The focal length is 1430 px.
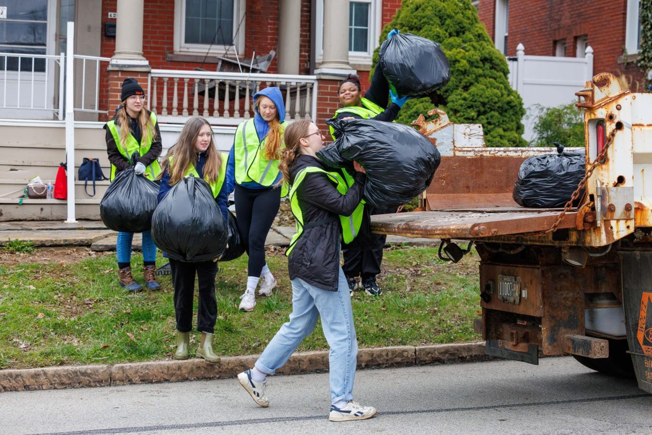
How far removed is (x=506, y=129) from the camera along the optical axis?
62.0 feet

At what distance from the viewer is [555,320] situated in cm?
819

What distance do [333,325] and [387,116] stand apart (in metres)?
2.33

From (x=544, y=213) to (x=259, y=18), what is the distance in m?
16.8

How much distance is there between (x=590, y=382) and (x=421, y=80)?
2446 mm

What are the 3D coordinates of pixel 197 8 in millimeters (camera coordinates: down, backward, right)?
(-3440, -23488, -2116)

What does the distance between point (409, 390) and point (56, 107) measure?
13.6 m

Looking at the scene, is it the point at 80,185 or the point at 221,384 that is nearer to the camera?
the point at 221,384

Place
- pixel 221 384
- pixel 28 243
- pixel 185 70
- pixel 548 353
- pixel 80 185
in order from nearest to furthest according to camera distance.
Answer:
1. pixel 548 353
2. pixel 221 384
3. pixel 28 243
4. pixel 80 185
5. pixel 185 70

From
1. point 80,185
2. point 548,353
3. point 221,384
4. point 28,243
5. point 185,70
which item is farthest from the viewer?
point 185,70

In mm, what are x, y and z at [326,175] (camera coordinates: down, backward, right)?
(-242, -8213, 2)

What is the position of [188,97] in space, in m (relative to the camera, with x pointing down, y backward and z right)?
(-1.86, -22.10, -2.13)

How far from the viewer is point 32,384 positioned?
10.1 meters

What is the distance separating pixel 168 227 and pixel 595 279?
302cm

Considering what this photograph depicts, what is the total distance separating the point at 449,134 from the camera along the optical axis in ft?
36.3

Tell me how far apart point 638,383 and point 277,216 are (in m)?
11.4

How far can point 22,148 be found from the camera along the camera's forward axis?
1915cm

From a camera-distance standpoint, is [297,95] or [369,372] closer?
[369,372]

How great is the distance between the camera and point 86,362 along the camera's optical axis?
10417 mm

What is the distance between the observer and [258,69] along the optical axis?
22.7 m

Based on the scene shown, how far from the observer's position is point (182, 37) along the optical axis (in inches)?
915

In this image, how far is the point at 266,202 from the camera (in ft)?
39.6
